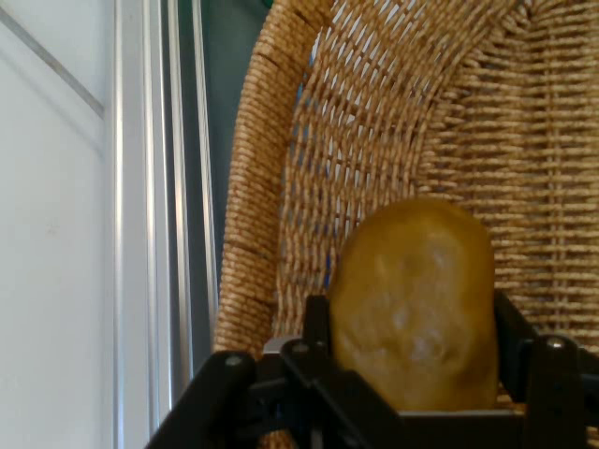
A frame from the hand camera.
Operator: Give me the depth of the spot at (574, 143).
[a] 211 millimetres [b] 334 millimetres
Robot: a
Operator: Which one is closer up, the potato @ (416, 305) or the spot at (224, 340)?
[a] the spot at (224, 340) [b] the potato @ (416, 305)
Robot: b
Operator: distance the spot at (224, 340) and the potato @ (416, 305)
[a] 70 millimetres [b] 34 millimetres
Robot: a
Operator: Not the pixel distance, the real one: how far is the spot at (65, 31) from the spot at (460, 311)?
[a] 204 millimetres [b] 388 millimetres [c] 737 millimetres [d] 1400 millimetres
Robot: b
